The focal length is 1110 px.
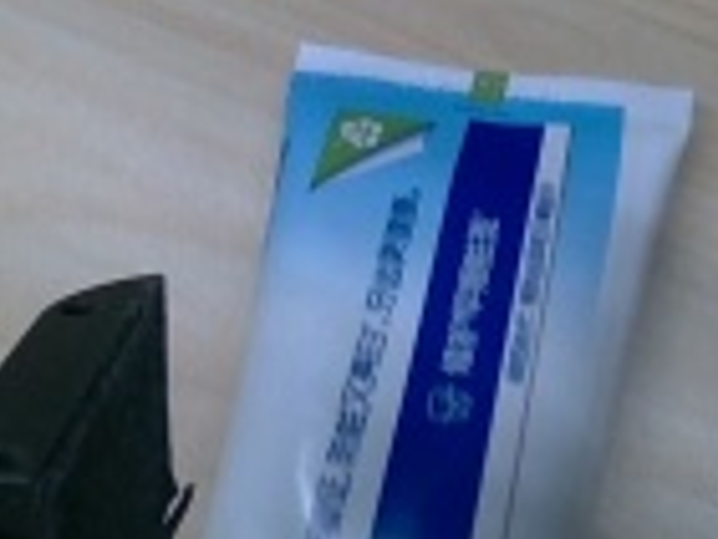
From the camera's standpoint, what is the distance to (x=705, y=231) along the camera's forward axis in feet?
0.516

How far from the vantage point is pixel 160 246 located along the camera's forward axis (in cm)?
16.2

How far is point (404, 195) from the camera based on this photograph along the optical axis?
0.146m

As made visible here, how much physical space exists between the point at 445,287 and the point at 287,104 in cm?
4.0

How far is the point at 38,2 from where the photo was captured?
180 millimetres

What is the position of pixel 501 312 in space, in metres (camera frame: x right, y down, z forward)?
(0.017, 0.005, 0.135)

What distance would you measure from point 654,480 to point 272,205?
0.062m

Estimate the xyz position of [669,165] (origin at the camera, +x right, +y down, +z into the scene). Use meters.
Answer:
(0.043, -0.014, 0.152)

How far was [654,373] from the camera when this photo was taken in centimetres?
15.0

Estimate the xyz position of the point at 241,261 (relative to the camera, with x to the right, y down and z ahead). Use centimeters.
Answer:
(-1.7, -0.1, 16.1)

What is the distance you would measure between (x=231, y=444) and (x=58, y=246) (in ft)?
0.164

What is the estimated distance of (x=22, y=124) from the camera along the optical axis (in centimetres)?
17.2

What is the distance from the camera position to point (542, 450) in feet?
0.417

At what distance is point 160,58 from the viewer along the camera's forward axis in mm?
174

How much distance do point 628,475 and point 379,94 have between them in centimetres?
6.3

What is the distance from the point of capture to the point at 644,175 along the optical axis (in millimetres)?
150
